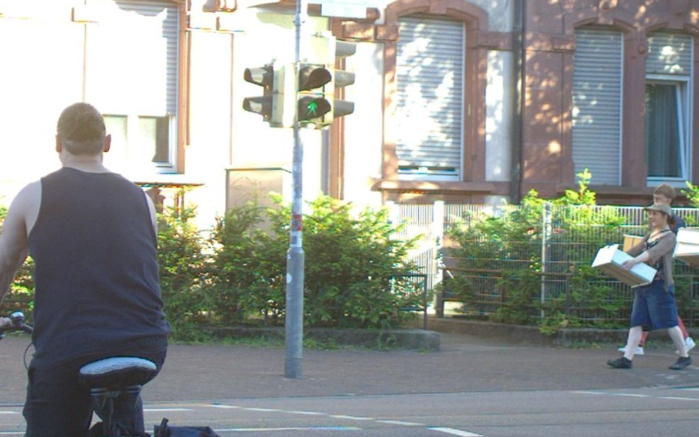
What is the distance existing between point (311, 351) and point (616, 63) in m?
10.7

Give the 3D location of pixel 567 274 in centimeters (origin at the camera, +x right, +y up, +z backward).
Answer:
(236, -60, -2666)

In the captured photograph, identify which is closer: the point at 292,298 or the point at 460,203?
the point at 292,298

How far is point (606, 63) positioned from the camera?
31844 mm

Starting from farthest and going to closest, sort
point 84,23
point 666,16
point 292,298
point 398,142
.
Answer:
point 666,16, point 398,142, point 84,23, point 292,298

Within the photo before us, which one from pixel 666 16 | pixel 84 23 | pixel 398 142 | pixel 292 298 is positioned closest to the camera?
pixel 292 298

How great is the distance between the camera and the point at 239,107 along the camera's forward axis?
29.0 metres

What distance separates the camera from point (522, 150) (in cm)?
3111

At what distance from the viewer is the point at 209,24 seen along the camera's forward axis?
28809 millimetres

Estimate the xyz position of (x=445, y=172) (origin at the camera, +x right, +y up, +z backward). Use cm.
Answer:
(119, 57, -3079)

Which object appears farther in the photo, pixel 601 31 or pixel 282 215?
pixel 601 31

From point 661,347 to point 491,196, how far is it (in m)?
7.14

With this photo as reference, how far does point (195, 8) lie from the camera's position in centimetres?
2886

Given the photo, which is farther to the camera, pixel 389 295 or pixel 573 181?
pixel 573 181

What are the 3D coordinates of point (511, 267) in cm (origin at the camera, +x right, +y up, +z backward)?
(182, -55, -2773)

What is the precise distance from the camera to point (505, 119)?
30939 mm

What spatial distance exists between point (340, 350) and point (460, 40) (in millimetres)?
6764

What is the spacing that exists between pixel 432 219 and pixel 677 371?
3389mm

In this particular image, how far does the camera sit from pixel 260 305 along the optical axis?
25.6 m

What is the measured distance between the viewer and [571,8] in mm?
31252

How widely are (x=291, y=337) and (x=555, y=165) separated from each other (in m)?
6.79

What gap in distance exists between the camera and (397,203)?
30.1m

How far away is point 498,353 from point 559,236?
2.13m
